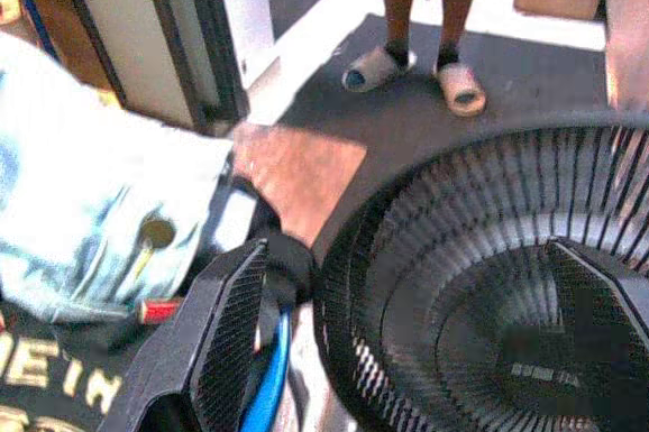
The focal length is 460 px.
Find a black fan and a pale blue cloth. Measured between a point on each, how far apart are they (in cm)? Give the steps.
Black fan: pixel (450, 346), depth ≈ 31.1 cm
Pale blue cloth: pixel (138, 176), depth ≈ 23.6 cm
Gap across the image ≈ 21.0 cm
Depth gap = 31.1 - 23.6 = 7.5 cm
Distance = sqrt(gap across the image^2 + depth gap^2) = sqrt(21.0^2 + 7.5^2) = 22.3 cm
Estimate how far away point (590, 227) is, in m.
0.24
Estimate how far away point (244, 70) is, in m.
1.11
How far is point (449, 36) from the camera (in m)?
1.20
